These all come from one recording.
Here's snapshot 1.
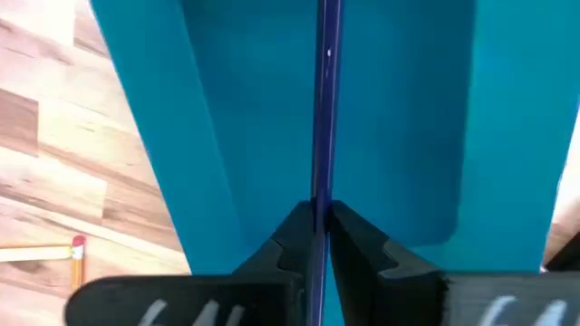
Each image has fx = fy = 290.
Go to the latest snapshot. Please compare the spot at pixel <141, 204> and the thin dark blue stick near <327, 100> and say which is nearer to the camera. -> thin dark blue stick near <327, 100>
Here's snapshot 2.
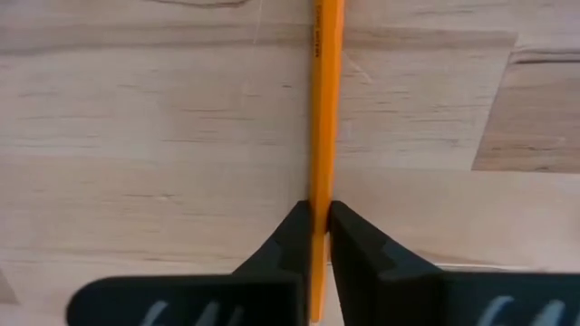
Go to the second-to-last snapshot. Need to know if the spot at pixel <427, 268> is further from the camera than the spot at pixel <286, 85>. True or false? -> False
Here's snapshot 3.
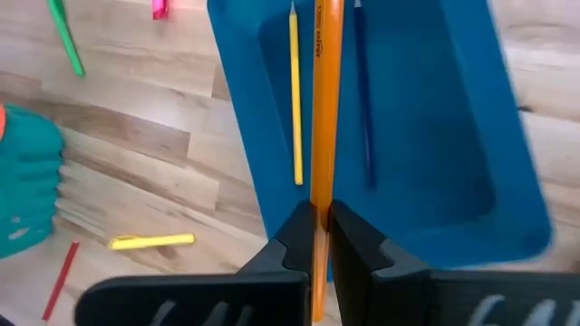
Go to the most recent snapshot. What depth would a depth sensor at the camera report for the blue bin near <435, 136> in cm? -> 25.3
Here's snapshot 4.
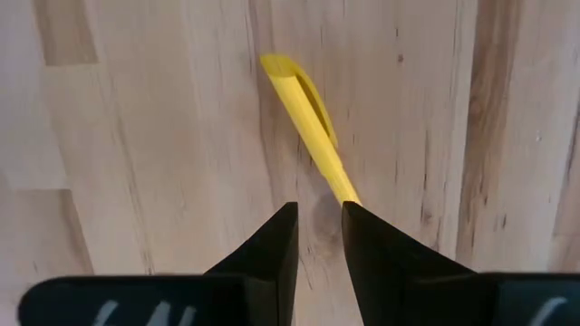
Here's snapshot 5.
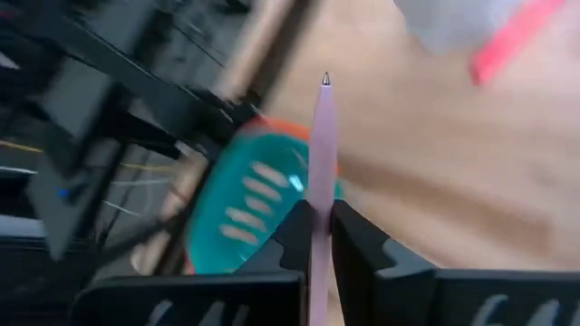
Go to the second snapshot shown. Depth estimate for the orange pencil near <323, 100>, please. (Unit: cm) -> 8.4
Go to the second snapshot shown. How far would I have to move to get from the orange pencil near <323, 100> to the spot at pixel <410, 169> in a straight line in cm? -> 4.0
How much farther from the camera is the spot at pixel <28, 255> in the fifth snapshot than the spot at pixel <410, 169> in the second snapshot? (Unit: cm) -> 224.1
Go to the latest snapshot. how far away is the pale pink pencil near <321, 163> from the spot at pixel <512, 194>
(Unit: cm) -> 28.8
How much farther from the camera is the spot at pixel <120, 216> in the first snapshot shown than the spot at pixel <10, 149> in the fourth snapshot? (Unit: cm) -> 5.6
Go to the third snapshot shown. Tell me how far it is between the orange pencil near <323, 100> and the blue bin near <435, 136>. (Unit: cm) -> 19.9
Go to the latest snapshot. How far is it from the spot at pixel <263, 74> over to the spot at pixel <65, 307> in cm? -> 49.9
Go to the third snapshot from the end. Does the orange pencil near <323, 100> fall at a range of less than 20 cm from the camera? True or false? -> True
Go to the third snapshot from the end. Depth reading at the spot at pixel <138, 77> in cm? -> 36.1
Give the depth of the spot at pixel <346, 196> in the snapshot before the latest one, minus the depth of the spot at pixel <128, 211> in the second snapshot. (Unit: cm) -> 3.8
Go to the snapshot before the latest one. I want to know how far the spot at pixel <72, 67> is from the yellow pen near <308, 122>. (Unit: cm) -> 12.9
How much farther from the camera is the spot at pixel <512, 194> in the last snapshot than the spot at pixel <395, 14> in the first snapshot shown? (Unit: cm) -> 12.2
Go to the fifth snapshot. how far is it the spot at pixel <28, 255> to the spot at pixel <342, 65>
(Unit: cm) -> 303.9
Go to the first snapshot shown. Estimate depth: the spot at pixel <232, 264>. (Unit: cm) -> 21.4
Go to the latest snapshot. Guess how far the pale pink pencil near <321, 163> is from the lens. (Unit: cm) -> 9.5
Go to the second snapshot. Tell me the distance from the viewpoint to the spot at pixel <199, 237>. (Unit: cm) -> 11.2
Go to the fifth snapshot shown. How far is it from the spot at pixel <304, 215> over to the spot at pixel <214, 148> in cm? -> 45.7
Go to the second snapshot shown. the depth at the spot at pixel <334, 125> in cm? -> 8.9
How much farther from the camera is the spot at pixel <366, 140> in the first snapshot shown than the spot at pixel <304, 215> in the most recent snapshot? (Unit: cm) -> 11.0
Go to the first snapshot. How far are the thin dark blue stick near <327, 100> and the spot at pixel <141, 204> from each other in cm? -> 19.2
